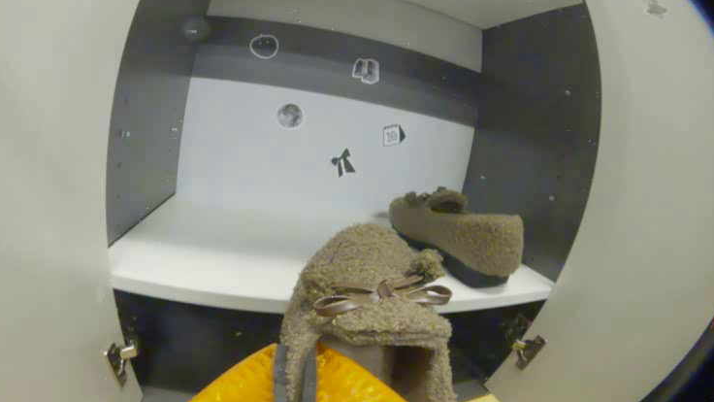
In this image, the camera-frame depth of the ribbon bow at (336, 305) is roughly 5.0 inches.
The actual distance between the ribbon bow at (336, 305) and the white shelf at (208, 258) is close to 6.7 inches.
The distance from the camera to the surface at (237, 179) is 18.1 inches.
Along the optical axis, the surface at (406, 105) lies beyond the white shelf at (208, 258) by 10.8 inches.
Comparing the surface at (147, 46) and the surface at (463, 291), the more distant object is the surface at (463, 291).
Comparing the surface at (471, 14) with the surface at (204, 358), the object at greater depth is the surface at (471, 14).
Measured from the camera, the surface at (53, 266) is 4.0 inches away.
